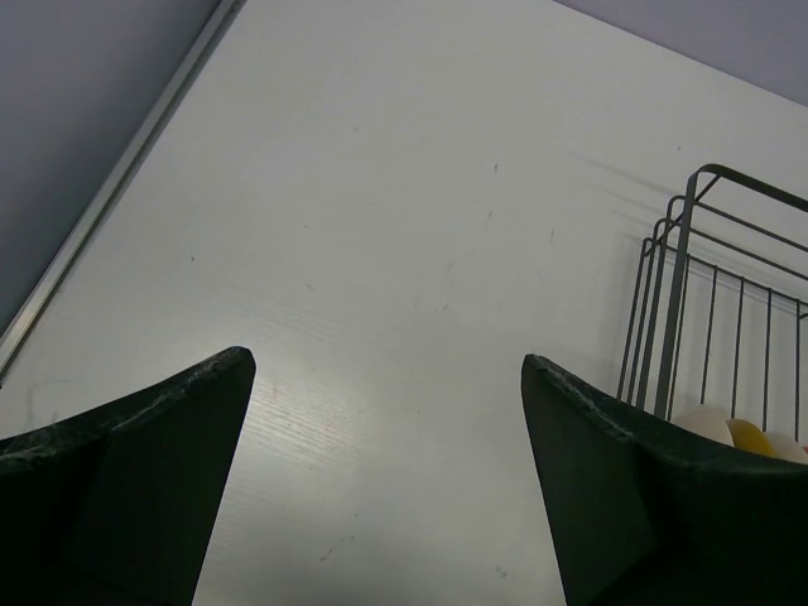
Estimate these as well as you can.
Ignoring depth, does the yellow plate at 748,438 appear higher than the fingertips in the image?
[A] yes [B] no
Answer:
B
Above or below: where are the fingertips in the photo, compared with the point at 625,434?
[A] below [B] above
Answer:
B
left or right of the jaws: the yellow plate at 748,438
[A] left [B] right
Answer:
B
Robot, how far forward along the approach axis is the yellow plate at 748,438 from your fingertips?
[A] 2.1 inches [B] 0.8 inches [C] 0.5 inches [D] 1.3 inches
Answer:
A
